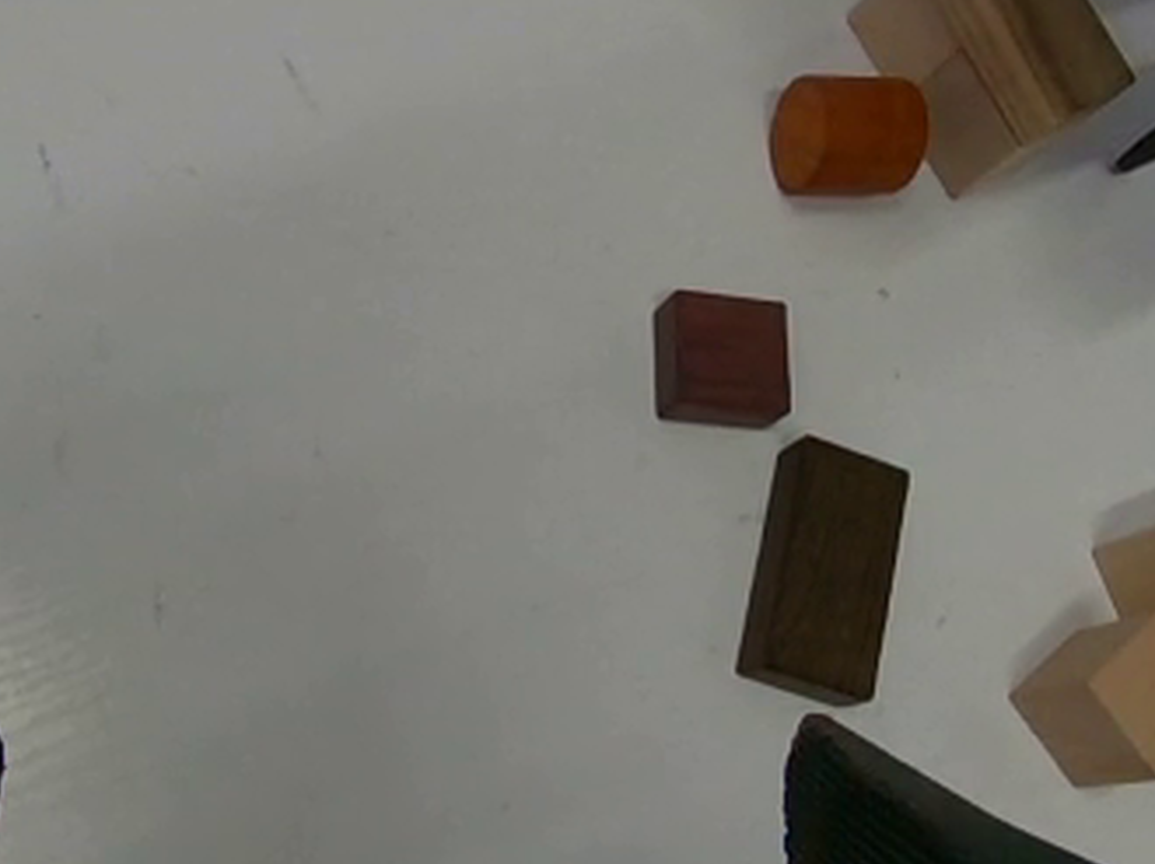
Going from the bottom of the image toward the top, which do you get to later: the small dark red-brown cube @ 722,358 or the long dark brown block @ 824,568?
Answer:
The small dark red-brown cube
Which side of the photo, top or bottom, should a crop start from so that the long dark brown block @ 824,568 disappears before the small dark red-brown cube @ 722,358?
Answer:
Bottom
